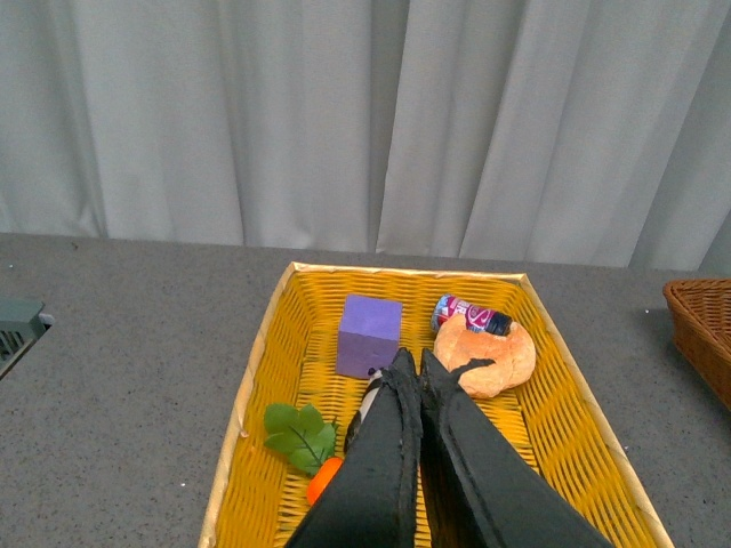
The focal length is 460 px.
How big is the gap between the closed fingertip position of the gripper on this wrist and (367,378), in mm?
369

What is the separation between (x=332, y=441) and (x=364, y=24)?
448 mm

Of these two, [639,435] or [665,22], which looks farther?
[665,22]

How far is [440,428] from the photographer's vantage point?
0.07 metres

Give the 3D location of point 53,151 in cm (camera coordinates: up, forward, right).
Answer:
(17.6, 60.9, -42.1)

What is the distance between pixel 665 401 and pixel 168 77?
668 mm

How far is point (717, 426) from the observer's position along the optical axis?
0.45m

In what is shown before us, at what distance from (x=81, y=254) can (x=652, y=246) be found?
851 millimetres

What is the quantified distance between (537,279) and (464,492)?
2.097ft

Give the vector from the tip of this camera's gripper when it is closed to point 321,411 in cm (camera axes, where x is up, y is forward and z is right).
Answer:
(-10.4, 32.7, -5.1)

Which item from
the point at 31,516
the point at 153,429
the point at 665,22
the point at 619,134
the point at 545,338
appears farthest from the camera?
the point at 619,134

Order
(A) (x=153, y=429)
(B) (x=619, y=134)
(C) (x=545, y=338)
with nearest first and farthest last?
(A) (x=153, y=429) < (C) (x=545, y=338) < (B) (x=619, y=134)

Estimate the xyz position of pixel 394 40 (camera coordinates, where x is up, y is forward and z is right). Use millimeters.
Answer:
(287, 539, 35)

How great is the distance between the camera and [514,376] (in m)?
0.42

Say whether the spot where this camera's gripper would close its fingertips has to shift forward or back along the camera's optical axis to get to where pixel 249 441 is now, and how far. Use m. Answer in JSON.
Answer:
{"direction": "forward", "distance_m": 0.237}

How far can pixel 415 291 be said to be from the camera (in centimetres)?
53.9

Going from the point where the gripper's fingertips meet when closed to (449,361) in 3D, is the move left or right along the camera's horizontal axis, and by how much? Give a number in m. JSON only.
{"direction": "right", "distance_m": 0.071}

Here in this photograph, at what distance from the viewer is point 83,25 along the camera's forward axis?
1.722 feet

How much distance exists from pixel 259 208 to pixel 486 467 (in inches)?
25.01

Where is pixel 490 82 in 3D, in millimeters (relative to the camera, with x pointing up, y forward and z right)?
(245, 559, 155)

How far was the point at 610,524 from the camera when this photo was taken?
31.5 centimetres

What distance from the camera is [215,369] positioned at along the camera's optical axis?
0.47 m

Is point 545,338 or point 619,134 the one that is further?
point 619,134

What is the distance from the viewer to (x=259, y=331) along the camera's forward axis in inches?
16.72

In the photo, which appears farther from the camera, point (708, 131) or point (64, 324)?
point (708, 131)

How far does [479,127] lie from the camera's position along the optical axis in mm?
588

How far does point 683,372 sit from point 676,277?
0.24 meters
